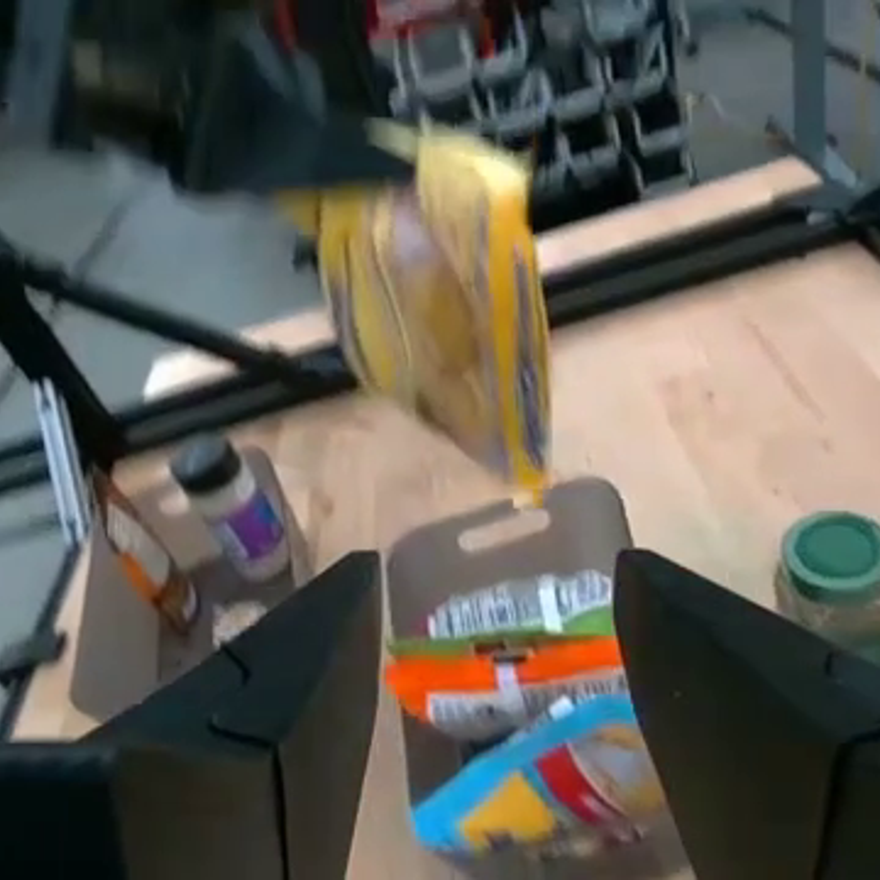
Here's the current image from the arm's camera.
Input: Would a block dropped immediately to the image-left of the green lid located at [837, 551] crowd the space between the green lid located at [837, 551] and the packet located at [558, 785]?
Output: yes
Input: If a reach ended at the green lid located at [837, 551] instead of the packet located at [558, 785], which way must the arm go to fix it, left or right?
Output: left
